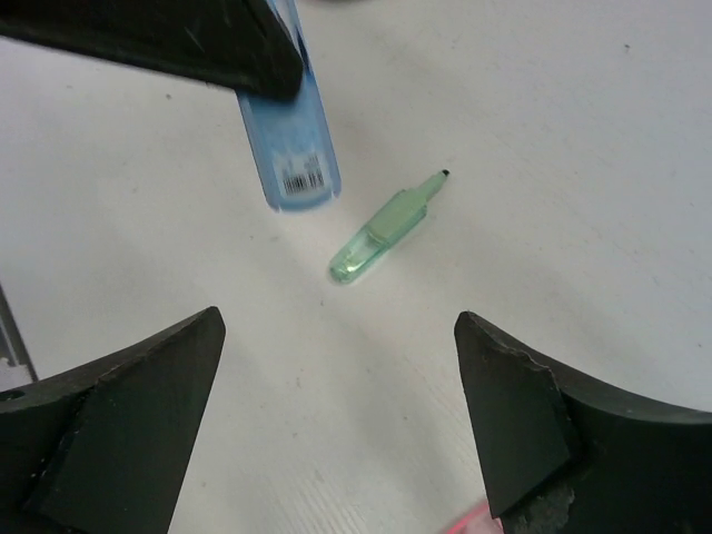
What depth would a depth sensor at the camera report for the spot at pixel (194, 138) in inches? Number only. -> 15.3
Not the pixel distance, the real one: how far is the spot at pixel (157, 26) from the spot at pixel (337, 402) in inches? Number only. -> 9.1
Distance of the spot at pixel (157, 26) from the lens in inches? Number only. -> 4.2
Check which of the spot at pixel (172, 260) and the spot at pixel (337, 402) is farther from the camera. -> spot at pixel (172, 260)
